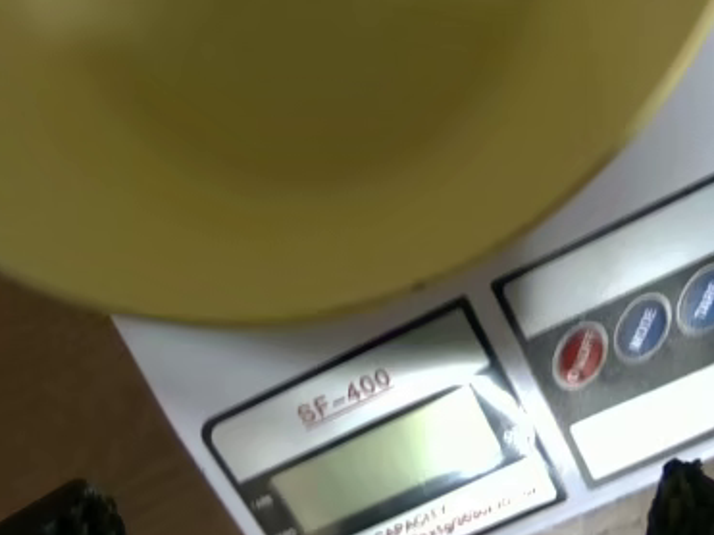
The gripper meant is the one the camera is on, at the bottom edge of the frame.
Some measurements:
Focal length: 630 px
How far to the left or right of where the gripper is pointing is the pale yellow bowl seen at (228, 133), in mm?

left by 28 millimetres

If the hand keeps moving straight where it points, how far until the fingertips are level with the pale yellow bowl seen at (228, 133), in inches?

1.8 inches

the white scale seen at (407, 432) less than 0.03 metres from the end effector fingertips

no

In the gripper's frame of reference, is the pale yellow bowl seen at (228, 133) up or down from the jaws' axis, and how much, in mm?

up by 47 millimetres

